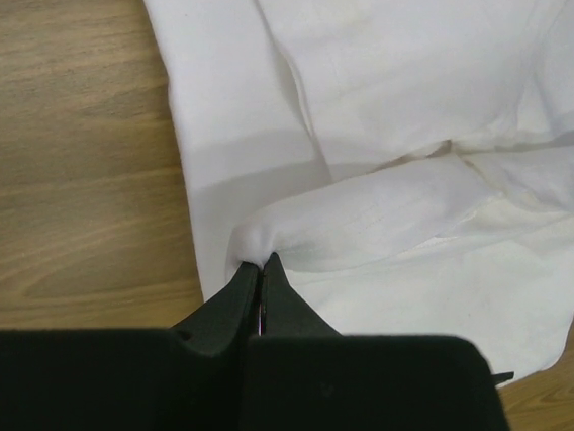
Prompt: Which is at a greater distance from the camera, the point at [380, 80] or the point at [520, 397]?
Response: point at [520, 397]

Prompt: Which is further into the scene, the point at [560, 394] or the point at [56, 325]?
Response: point at [560, 394]

Prompt: Out of the point at [148, 165] and the point at [433, 325], which is closer in?
Response: point at [148, 165]

Prompt: How far back from the lens is the white t-shirt at [398, 84] in cm? Just the number.
Response: 17.1

Prompt: Please tell me the depth of the point at [24, 296] as seen from the camera. (Unit: cm) Just the number.
Response: 17.8

Prompt: Based on this photo, what's the distance between the white t-shirt at [398, 84] and the point at [560, 394] in cm? Just the number.
Response: 33.0

